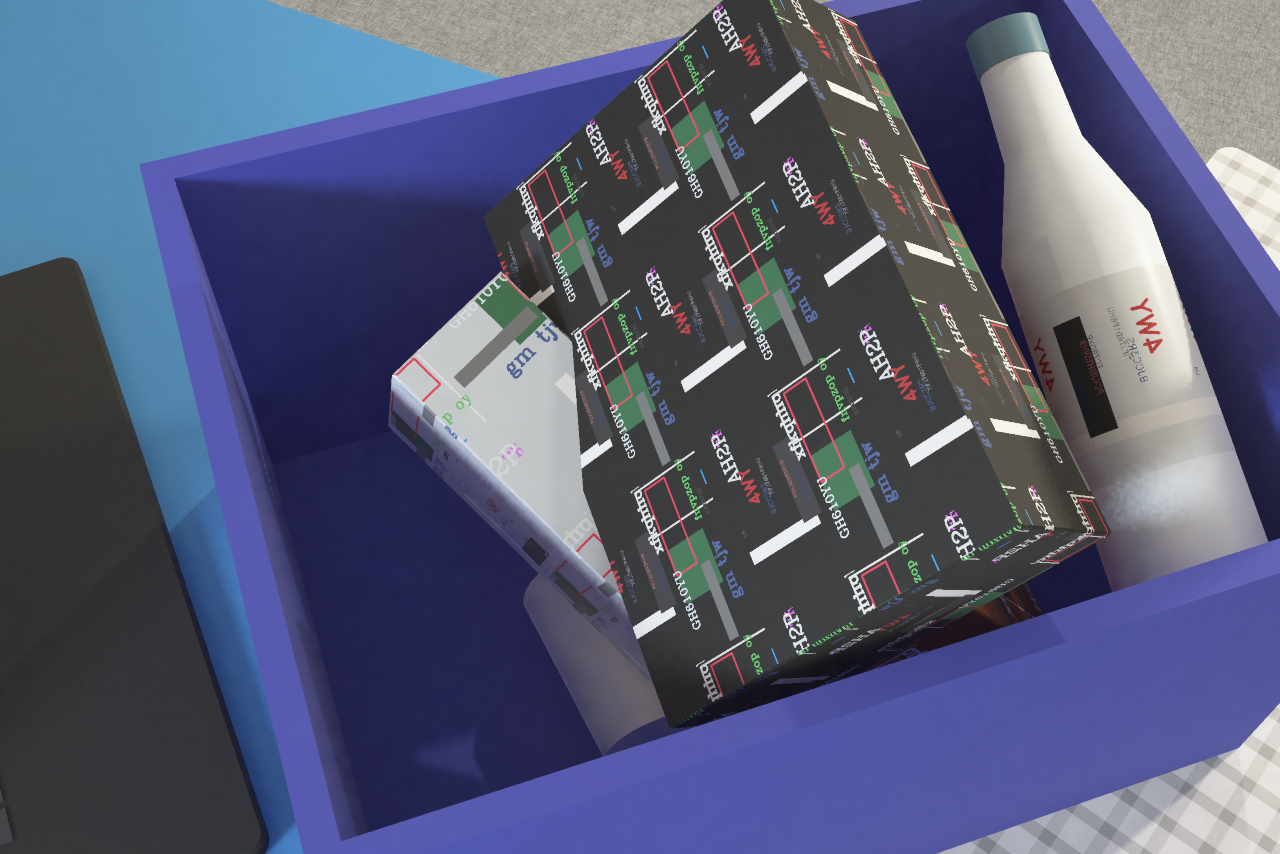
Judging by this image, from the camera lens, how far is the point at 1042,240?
24.27 inches

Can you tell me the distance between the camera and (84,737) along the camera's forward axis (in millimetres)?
723

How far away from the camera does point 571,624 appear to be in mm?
697

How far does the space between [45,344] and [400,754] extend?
0.973 ft

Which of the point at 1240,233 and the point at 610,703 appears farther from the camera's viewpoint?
the point at 610,703

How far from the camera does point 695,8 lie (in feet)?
7.63

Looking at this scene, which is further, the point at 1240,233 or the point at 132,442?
the point at 132,442

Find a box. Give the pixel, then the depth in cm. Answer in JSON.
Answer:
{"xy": [784, 367], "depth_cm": 53.4}

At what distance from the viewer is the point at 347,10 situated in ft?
7.58

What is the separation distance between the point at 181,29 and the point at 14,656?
0.42 metres

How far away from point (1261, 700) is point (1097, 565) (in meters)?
0.12

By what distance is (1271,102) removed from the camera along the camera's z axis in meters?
2.25

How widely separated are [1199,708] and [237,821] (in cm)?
41.1

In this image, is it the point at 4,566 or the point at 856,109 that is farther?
the point at 4,566

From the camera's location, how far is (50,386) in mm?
823

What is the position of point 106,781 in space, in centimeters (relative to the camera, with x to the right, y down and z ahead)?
(-23.6, 15.7, 71.2)

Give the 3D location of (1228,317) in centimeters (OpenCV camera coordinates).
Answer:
(23.1, -4.3, 63.3)

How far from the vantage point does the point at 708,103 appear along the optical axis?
0.56 metres
